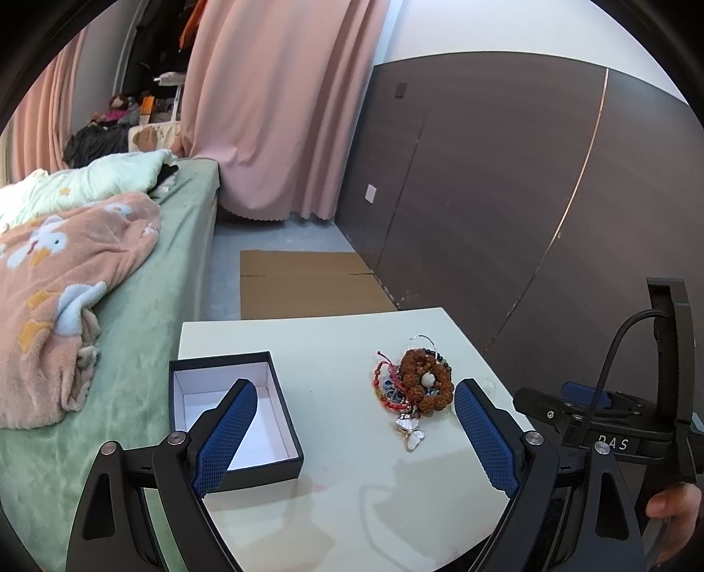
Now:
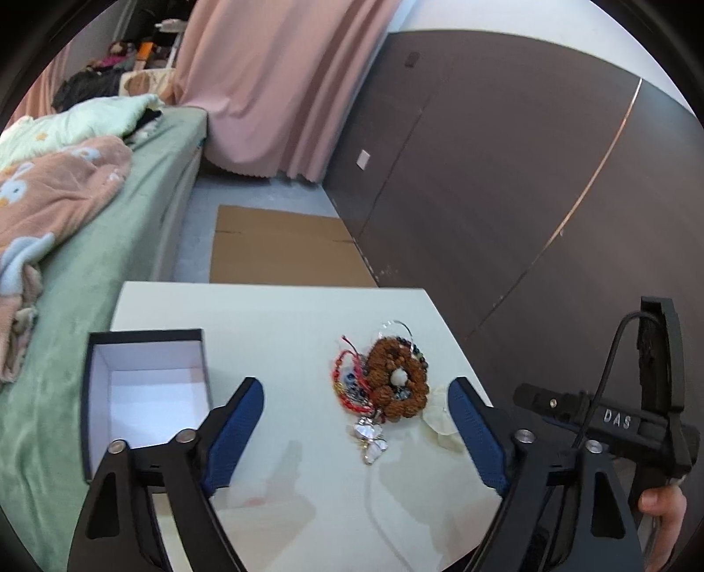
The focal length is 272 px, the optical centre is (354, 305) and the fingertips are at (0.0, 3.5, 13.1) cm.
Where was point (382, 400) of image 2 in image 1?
[416, 397]
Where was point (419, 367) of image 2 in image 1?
[444, 370]
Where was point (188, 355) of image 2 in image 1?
[256, 375]
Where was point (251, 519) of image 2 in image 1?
[316, 503]
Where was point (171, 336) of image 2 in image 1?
[242, 360]
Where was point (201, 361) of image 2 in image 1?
[268, 380]
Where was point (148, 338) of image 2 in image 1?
[220, 363]
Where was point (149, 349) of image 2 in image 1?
[221, 372]
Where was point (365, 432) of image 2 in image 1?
[405, 425]
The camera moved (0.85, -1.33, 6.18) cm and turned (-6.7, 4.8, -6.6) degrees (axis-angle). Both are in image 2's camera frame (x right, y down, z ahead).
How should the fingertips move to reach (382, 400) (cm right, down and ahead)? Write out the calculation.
Match in image 1: (416, 397)
Lens distortion: small
Without the rotation = (416, 397) rotated by (6.7, -4.8, 6.6) degrees = (382, 367)
Shift in y = 367 - 400 = -33 px
Pixels from centre = 367 - 305 = 62 px
Depth = (focal length * move down - pixels from centre * move ahead) / shift = (272 * (-1.33) - 62 * 6.18) / (-33) = (-361.76 - 383.16) / (-33) = -744.92 / (-33) = 22.6 cm
Right of the camera ~ 2.5 cm
Down from the camera ~ 8.3 cm
From the fingertips = (right, down, depth) - fingertips = (2.5, 8.3, 22.6) - (0.0, 3.5, 13.1) = (2.5, 4.8, 9.5) cm
Between the fingers? no
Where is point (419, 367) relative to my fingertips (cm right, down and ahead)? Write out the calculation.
Match in image 1: (444, 370)
Lens distortion: too large to triangulate
Depth ~ 29.1 cm
Right of the camera ~ 7.3 cm
Down from the camera ~ 6.8 cm
From the fingertips = (right, down, depth) - fingertips = (7.3, 6.8, 29.1) - (0.0, 3.5, 13.1) = (7.3, 3.3, 16.0) cm
Between the fingers? no
